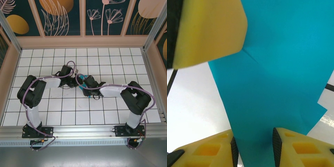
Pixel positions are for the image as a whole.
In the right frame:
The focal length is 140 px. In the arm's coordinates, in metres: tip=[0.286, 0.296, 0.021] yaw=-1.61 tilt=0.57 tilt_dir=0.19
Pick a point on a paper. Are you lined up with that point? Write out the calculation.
Paper: pixel (281, 69)
Going straight down, the gripper lands at: (257, 133)
Offset right in the image: about 0.019 m
Offset up in the image: about 0.046 m
Image right, in the arm's axes = (cos(yaw), sin(yaw)) = (cos(-1.61), sin(-1.61)) = (-0.039, -0.999)
Image up, in the arm's axes = (-sin(yaw), cos(yaw)) = (0.999, -0.039)
Move = offset right * image right + offset up * image up = 0.019 * (-0.039, -0.999) + 0.046 * (0.999, -0.039) = (0.045, -0.021) m
Target = tip + move = (0.286, 0.296) + (0.045, -0.021) = (0.331, 0.275) m
Length of the move = sqrt(0.045^2 + (-0.021)^2) = 0.050 m
Lined up (within 0.02 m)? 0.050 >= 0.02, so no
